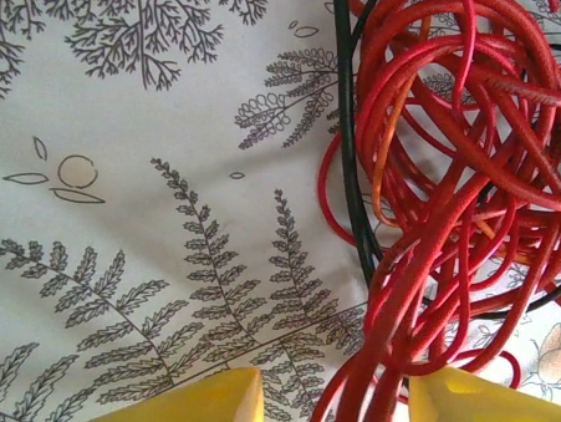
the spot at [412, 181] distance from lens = 121 mm.
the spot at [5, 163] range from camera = 104 mm.
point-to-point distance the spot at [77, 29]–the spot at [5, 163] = 32 mm.
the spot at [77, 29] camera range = 108 mm.
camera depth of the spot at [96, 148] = 107 mm.
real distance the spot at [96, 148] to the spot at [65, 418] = 57 mm.
